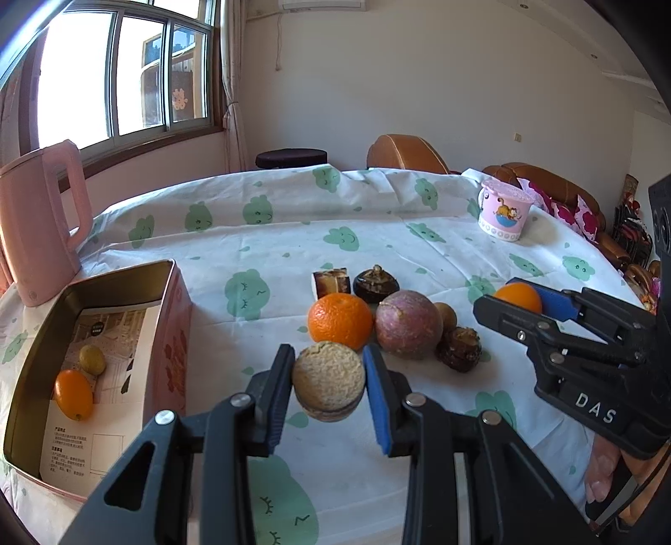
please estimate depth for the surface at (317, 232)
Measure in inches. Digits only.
13.4
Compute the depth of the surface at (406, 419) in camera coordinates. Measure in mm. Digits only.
73
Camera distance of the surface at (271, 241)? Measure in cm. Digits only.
31.4
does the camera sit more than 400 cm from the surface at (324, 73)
no
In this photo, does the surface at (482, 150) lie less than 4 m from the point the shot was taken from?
yes
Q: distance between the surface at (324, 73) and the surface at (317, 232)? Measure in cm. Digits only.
234.6
